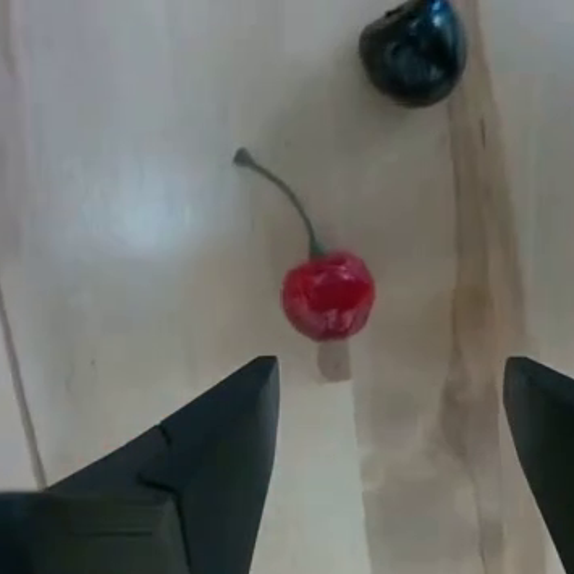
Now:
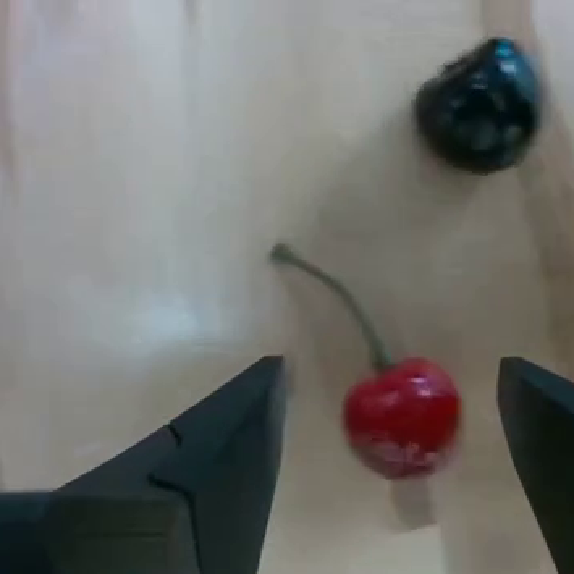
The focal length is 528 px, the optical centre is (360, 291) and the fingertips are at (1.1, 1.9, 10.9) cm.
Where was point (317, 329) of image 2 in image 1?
[268, 222]
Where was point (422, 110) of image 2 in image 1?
[366, 48]
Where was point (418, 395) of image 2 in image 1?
[341, 278]
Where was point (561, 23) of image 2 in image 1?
out of view
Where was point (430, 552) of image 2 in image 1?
[345, 402]
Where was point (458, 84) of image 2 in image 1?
[395, 30]
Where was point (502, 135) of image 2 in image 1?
[429, 76]
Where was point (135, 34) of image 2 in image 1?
out of view
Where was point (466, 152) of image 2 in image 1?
[399, 88]
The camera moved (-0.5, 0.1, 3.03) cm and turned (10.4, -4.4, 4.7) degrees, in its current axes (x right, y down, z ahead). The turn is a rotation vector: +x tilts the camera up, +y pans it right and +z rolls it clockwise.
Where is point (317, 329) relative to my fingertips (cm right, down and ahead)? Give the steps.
In image 1: (268, 222)
Lens distortion: small
With the camera's turn undone = (268, 222) rotated by (-10.4, 4.4, -4.7) degrees = (308, 324)
Shift in x = 308 - 317 = -9 px, too small to triangulate
Depth by eye ≈ 11.9 cm
Right of the camera = (x - centre x) × depth / focal length = (317 - 360) × 11.9 / 528 = -1.0 cm
Down from the camera = (y - centre y) × depth / focal length = (329 - 291) × 11.9 / 528 = 0.9 cm
Offset = (right, down, depth) - fingertips = (-1.0, 0.9, 11.9) - (1.1, 1.9, 10.9) = (-2.1, -1.0, 1.0) cm
Between the fingers? maybe
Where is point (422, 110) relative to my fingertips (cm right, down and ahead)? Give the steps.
In image 1: (366, 48)
Lens distortion: small
With the camera's turn undone = (366, 48) rotated by (-10.4, 4.4, -4.7) degrees = (390, 154)
Shift in y = 154 - 110 = 44 px
Pixels from centre = 154 - 291 = -137 px
Depth = (focal length × move down - pixels from centre × move ahead) / shift = (528 × 0.1 - (-137) × 3.03) / 44 = (52.8 - (-415.11)) / 44 = 467.91 / 44 = 10.6 cm
Right of the camera = (x - centre x) × depth / focal length = (422 - 360) × 10.6 / 528 = 1.2 cm
Down from the camera = (y - centre y) × depth / focal length = (110 - 291) × 10.6 / 528 = -3.6 cm
Offset = (right, down, depth) - fingertips = (1.2, -3.6, 10.6) - (1.1, 1.9, 10.9) = (0.1, -5.5, -0.3) cm
Between the fingers? no
